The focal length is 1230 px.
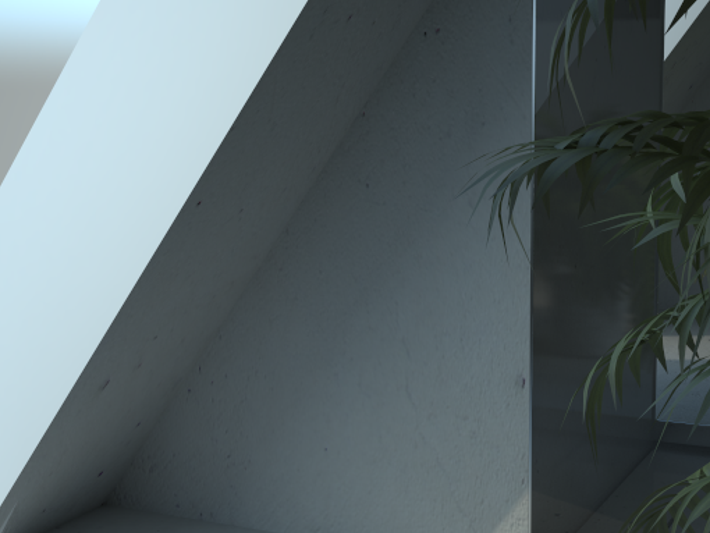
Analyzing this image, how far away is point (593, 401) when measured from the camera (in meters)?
1.13

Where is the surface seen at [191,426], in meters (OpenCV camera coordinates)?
(-0.35, 0.35, 2.70)

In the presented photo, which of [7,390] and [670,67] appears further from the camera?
[7,390]

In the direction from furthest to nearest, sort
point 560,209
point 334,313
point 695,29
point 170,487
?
1. point 170,487
2. point 334,313
3. point 560,209
4. point 695,29

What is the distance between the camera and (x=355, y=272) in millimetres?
2465

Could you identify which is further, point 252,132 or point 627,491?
point 627,491

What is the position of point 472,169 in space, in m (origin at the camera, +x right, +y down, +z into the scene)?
(0.22, -0.18, 2.32)

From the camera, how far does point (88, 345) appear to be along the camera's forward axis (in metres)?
2.23

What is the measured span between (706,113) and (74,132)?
148 cm

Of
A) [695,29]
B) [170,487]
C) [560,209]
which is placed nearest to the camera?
[695,29]

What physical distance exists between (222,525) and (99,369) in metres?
0.56

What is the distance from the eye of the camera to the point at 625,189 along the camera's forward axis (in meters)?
2.19

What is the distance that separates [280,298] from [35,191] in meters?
0.56

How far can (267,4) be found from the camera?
197cm

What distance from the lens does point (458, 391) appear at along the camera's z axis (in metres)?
2.40

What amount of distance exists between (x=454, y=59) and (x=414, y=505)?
34.9 inches

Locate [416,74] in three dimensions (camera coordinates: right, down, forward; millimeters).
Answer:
(119, -366, 2350)

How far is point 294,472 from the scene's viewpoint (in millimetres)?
2592

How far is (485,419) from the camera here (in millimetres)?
2376

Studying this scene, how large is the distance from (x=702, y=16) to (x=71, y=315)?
1228 millimetres

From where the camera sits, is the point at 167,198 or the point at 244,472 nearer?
the point at 167,198

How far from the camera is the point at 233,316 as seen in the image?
261cm

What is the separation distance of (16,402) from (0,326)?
5.7 inches
